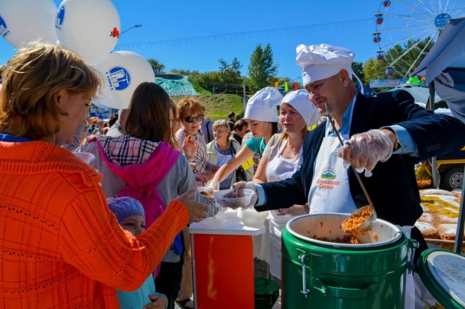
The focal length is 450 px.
[request] From where the camera sits, does the white chef hat at (323, 62) lie nearer than the white latex glove at (366, 150)?
[reply] No.
[request] Camera distance of the surface at (463, 30)?
[reply] 213 centimeters.
[request] From this vantage point, how far off is the large metal ladle at (357, 212)?
[reply] 170 centimeters.
[request] Please tell me the depth of the surface at (60, 225) as seen from the camera.
[reply] 128 centimeters.
[request] How much distance separates the camera from the surface at (106, 239)?
[reply] 132 centimeters.
[request] Work out how far the surface at (70, 164) is from the camera's viewpoint.
[reply] 130 centimeters.
